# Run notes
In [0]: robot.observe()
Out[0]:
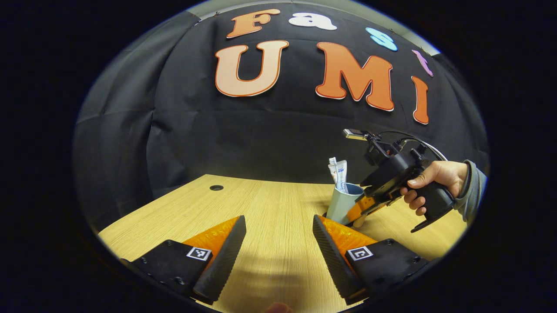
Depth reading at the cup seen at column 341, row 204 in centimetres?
30.0
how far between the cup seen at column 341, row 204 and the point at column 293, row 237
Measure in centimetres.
14.7
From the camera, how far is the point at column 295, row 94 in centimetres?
47.8
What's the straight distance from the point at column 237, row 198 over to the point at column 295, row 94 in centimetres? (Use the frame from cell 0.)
48.5
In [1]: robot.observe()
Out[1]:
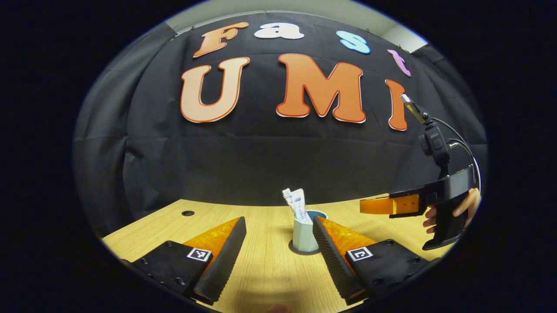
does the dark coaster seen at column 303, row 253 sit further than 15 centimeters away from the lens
yes
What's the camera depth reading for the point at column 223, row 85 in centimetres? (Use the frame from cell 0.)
47.7
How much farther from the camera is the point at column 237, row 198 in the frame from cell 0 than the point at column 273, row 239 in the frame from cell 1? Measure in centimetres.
10.7
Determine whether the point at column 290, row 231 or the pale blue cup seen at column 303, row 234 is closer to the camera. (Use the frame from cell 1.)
pale blue cup seen at column 303, row 234
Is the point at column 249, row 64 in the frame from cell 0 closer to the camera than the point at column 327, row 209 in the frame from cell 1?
yes
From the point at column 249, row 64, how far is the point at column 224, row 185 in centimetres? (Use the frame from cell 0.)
58.8
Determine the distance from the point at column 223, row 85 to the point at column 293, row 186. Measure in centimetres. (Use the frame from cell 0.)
58.1
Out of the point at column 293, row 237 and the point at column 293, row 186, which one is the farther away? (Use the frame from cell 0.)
point at column 293, row 186
